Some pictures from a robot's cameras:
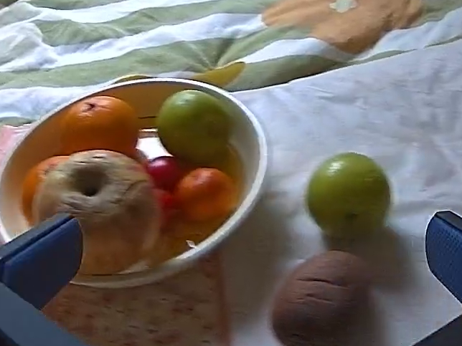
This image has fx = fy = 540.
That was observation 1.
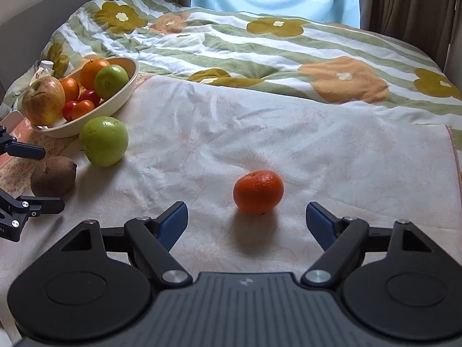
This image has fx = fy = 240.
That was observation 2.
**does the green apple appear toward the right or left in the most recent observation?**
left

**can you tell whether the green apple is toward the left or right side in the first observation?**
right

